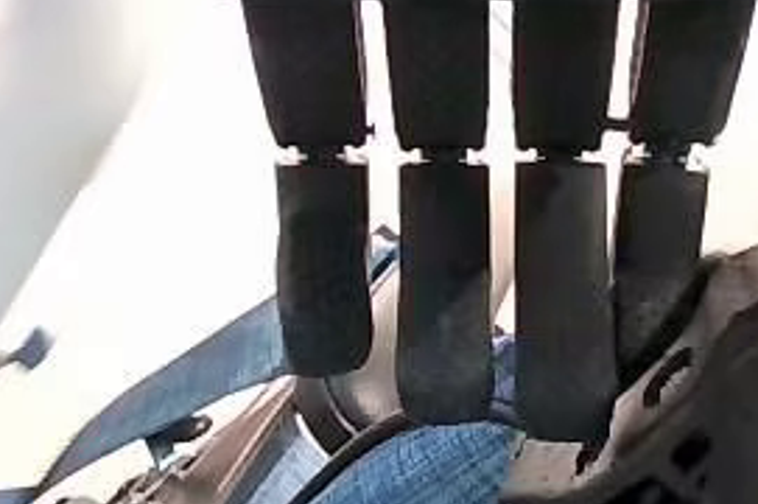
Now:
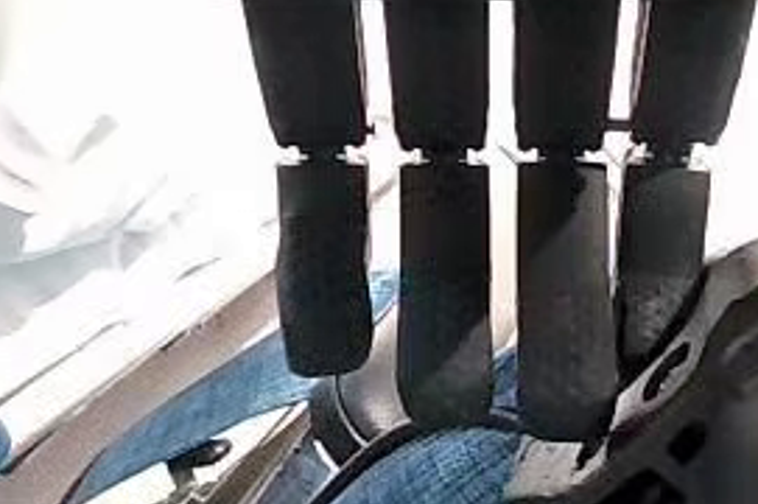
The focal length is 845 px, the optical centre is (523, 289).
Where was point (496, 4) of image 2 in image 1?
on the gripper
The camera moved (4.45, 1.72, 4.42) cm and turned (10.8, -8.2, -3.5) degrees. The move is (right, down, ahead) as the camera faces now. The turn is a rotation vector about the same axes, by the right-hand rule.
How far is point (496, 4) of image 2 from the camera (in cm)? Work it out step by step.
In image 1: it moves with the camera, so can't triangulate
Depth: about 9.1 cm
